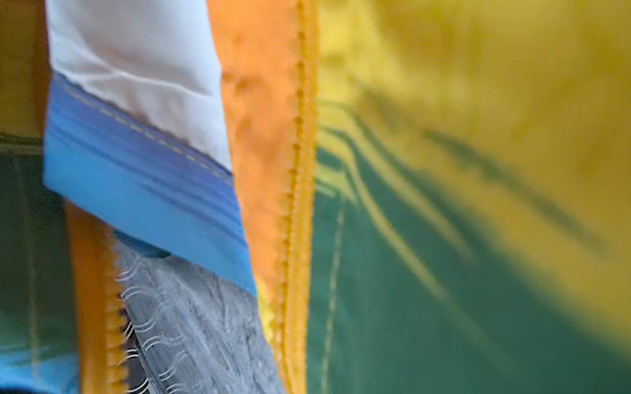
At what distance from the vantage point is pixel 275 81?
7.7 cm

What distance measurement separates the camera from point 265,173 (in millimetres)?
86

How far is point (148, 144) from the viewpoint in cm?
11.7

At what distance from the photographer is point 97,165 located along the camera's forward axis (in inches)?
4.75

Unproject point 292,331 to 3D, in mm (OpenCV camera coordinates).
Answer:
(-4, 23, 87)

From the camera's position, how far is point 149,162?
4.62 inches

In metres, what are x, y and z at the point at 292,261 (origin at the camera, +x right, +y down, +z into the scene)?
(-0.004, 0.011, 0.086)

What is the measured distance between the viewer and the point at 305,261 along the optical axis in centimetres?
8.2

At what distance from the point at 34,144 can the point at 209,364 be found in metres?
0.133

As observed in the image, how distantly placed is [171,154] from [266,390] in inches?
3.11

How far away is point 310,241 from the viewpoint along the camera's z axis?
0.080 meters

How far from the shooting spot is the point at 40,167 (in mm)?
130

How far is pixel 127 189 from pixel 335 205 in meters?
0.069

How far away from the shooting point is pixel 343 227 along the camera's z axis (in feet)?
0.233

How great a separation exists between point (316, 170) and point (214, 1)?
0.032 meters

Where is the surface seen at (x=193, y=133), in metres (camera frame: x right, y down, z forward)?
(-0.027, -0.013, 0.109)

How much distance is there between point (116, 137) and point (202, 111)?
0.091ft
